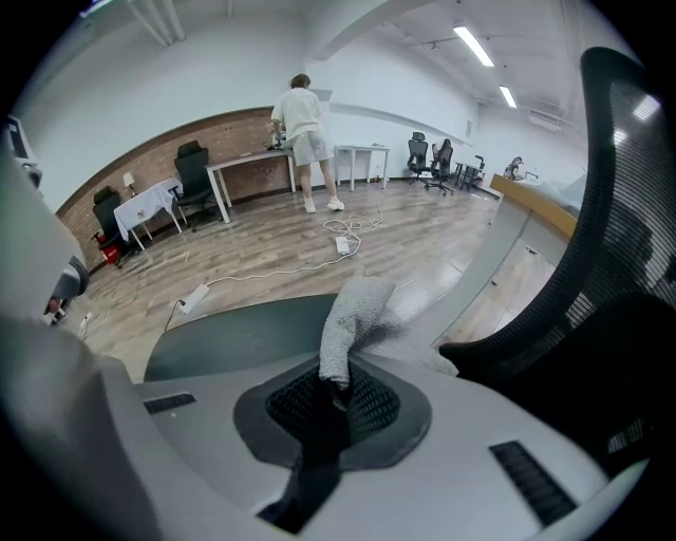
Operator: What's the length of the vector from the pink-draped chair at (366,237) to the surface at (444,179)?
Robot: I don't see the pink-draped chair anywhere in the frame.
Operator: Locate a dark seat and estimate the distance from the camera (metres).
Robot: (238,332), 0.12 meters
Operator: For the surface at (380,164) and the cloth at (354,312), which is farther from the camera?
Robot: The surface at (380,164)
Operator: Quick sanity check: the surface at (329,136) more than 1.2 meters out from the camera?
Robot: Yes
